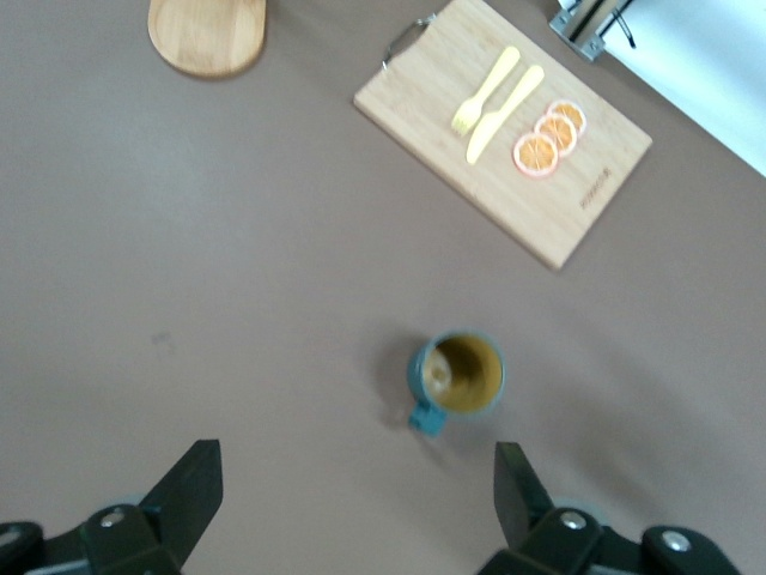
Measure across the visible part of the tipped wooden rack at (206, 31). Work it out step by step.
True size ≈ 13.4 cm
Opposite edges: (150, 38), (263, 38)
Size in pixels = 263 - 150 = 113 px
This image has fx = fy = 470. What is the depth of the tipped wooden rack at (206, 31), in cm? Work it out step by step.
Depth = focal length * true size / size in pixels = 470 * 13.4 / 113 = 55.7 cm
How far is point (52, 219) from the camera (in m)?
0.505
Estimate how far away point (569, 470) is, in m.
0.527
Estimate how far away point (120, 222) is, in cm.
51.5
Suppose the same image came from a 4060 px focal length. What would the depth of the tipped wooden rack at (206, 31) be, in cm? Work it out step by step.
Depth = focal length * true size / size in pixels = 4060 * 13.4 / 113 = 481.5 cm
